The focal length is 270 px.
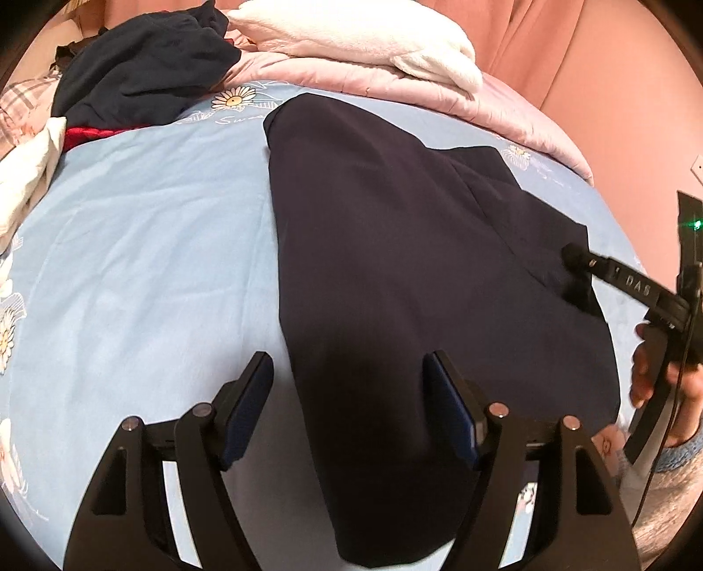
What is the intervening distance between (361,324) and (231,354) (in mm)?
87

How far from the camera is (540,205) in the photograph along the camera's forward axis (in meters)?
0.17

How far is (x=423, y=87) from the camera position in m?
0.42

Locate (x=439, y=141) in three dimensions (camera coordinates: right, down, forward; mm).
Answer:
(136, -228, 363)

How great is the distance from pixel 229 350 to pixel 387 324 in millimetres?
97

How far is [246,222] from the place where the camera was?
0.20 meters

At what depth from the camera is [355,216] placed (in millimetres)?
131

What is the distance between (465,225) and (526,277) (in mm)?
53

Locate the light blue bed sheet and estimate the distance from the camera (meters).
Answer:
[145, 246], 0.170 meters

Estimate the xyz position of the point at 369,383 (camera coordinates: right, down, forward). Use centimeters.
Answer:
(0.7, 3.7, 10.3)

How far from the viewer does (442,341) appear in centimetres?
11.8

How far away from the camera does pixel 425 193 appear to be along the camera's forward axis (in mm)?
154

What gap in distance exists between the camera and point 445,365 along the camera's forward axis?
0.318ft

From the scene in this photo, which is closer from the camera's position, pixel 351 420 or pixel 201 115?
pixel 351 420

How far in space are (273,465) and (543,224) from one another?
23.5cm

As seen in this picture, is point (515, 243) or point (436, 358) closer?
point (436, 358)

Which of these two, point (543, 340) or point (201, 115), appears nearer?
point (543, 340)

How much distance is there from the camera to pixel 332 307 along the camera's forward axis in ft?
0.36
